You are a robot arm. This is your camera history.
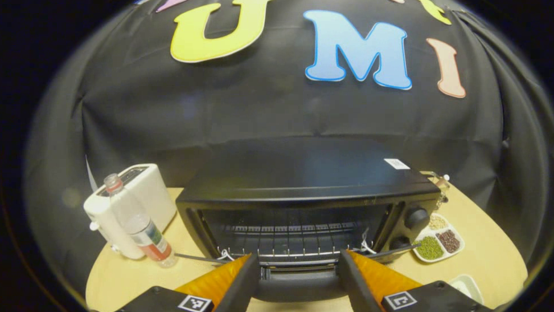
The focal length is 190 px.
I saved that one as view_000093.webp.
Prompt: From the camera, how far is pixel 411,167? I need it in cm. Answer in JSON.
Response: {"answer_cm": 22.6}

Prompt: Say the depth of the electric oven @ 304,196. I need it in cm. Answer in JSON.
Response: {"answer_cm": 17.9}

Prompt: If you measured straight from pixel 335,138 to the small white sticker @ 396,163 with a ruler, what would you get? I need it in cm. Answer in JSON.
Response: {"answer_cm": 16.0}

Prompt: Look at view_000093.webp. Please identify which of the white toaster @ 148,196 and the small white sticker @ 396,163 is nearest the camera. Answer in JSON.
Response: {"answer": "small white sticker"}

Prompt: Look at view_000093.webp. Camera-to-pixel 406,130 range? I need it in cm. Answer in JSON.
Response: {"answer_cm": 48.0}

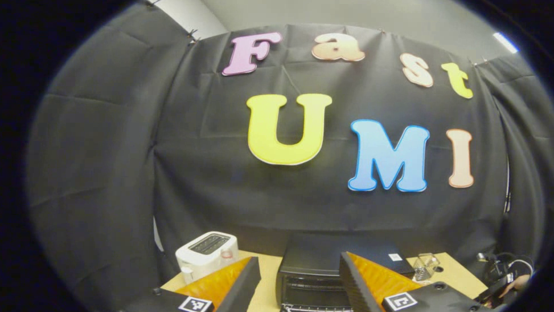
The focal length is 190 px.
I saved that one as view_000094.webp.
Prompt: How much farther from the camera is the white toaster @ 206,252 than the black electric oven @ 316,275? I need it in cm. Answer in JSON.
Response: {"answer_cm": 12.6}

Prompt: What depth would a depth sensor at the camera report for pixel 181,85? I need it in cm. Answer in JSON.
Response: {"answer_cm": 85.1}

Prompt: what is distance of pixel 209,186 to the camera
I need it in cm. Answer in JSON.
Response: {"answer_cm": 75.8}

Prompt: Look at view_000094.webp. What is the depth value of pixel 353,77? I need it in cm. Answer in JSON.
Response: {"answer_cm": 69.1}

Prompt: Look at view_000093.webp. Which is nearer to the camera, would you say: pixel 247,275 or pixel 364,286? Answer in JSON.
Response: {"answer": "pixel 364,286"}

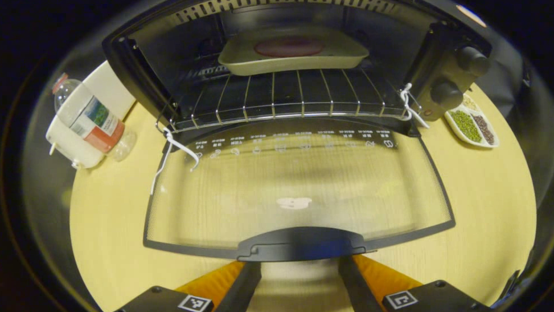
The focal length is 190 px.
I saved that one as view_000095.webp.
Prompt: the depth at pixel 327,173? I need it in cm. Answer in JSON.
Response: {"answer_cm": 17.4}

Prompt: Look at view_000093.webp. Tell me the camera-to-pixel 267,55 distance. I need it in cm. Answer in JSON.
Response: {"answer_cm": 42.9}

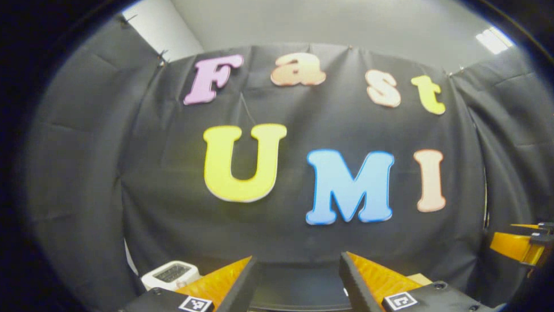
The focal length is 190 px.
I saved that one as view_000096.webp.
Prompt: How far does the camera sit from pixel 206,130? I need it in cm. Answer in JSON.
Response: {"answer_cm": 61.8}

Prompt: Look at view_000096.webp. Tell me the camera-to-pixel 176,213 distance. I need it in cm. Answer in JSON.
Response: {"answer_cm": 59.5}

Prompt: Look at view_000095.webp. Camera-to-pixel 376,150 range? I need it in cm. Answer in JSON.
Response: {"answer_cm": 18.0}

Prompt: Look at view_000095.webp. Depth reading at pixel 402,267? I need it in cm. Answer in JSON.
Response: {"answer_cm": 11.5}

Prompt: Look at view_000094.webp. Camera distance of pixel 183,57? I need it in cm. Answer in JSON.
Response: {"answer_cm": 87.7}

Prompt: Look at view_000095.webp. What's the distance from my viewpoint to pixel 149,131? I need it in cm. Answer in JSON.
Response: {"answer_cm": 24.3}

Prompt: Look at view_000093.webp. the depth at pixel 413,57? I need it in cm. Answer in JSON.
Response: {"answer_cm": 38.6}

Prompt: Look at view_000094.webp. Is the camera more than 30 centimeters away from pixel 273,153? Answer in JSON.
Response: {"answer": true}

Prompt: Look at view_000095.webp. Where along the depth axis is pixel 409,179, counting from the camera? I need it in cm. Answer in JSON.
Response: {"answer_cm": 15.8}

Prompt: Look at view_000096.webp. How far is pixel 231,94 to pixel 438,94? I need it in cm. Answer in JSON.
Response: {"answer_cm": 86.3}

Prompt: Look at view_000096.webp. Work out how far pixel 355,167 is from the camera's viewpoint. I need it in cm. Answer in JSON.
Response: {"answer_cm": 54.2}

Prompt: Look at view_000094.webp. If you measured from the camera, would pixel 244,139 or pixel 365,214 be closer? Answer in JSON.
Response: {"answer": "pixel 365,214"}

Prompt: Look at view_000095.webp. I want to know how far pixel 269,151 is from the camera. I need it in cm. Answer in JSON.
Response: {"answer_cm": 19.4}

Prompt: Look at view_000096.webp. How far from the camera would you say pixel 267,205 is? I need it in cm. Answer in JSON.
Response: {"answer_cm": 55.1}

